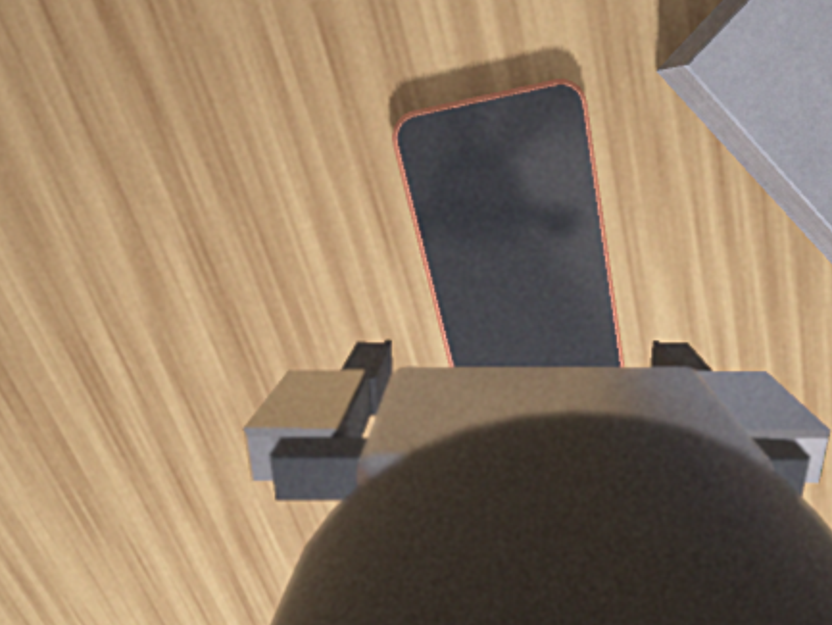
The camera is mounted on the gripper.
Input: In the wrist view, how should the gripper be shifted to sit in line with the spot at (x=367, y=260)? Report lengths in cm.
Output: 5.6 centimetres to the left; 0.4 centimetres up.
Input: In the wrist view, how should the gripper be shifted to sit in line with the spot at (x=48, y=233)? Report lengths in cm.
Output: 17.7 centimetres to the left; 1.6 centimetres up.
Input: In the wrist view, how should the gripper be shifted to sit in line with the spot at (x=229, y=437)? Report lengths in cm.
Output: 12.2 centimetres to the left; 7.6 centimetres down.
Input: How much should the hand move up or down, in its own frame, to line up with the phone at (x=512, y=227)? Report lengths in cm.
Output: 1.8 centimetres up.
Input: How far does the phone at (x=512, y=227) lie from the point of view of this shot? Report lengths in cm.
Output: 20.8 centimetres.
